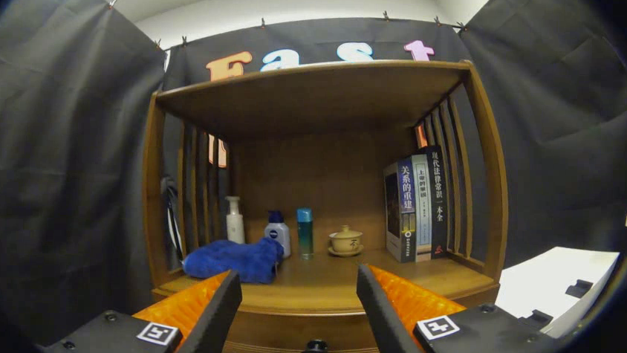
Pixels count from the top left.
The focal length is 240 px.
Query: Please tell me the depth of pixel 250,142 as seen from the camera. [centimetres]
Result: 72.2
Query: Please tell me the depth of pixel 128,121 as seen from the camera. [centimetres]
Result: 96.1
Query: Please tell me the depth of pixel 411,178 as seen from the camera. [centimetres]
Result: 48.2
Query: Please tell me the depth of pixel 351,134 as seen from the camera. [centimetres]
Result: 68.9
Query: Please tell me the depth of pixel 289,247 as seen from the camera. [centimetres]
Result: 60.8
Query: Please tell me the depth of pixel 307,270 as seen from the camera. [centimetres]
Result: 48.4
